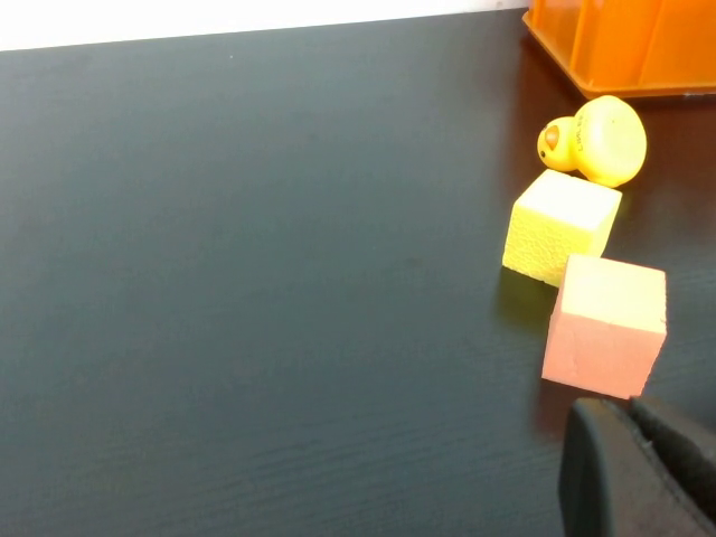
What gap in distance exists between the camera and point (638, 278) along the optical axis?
0.785 feet

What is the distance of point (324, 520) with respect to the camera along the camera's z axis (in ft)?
0.677

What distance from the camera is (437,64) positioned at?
459 millimetres

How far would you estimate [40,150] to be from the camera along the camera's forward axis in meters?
0.378

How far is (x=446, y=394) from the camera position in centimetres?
24.2

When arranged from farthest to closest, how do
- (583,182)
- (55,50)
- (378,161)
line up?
1. (55,50)
2. (378,161)
3. (583,182)

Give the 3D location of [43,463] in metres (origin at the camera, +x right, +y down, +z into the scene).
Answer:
(-0.105, 0.064, 0.223)

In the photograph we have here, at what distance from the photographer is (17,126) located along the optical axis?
39.9 cm

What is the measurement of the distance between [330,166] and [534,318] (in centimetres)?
14.6

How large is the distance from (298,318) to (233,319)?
0.026 meters

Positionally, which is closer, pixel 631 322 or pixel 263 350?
pixel 631 322

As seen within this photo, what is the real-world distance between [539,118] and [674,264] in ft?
0.456

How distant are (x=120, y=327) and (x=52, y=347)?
0.026m

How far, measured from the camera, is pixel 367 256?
0.303 meters

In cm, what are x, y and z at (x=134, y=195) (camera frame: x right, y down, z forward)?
(-11.4, -3.9, 34.3)

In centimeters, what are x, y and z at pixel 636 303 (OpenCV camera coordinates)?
(9.4, 1.1, 23.0)

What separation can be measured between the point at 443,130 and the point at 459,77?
0.235 feet

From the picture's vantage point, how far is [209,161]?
1.205ft

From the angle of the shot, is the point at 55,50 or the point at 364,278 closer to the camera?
the point at 364,278

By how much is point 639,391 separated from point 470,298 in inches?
2.95

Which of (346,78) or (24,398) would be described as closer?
(24,398)

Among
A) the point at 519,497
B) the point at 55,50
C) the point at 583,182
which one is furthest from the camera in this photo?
the point at 55,50

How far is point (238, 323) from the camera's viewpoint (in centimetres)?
27.1
